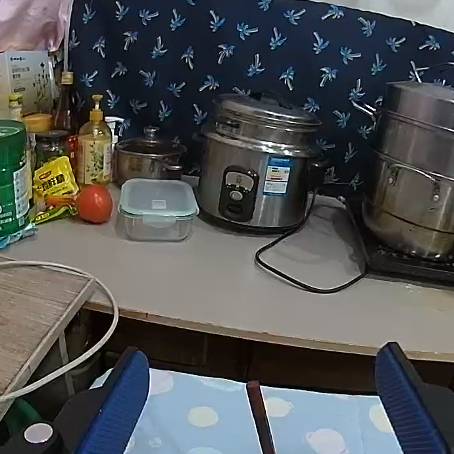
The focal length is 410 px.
Question: To protect a centred gripper from the stacked steel steamer, on which side should a bumper pad go, left or right?
Answer: Right.

Question: When shrinking the frame from the left edge only, which survives the crop longest, the stacked steel steamer or the rice cooker?
Answer: The stacked steel steamer.

